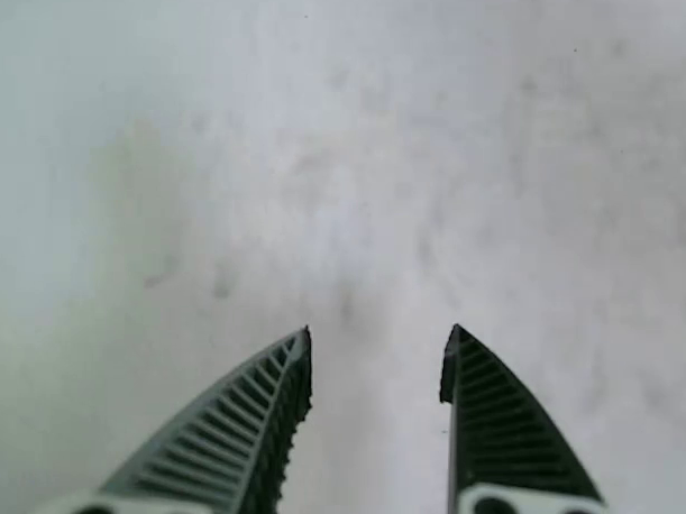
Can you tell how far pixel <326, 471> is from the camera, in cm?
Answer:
14.4 cm.
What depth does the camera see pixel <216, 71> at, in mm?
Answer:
Roughly 160 mm from the viewpoint.
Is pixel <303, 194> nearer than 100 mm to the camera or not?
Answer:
Nope.
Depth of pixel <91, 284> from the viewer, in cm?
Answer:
Pixel <91, 284> sits about 16.2 cm away.
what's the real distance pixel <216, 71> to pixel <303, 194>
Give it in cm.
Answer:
roughly 5.0 cm
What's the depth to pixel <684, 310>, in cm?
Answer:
13.5 cm from the camera.
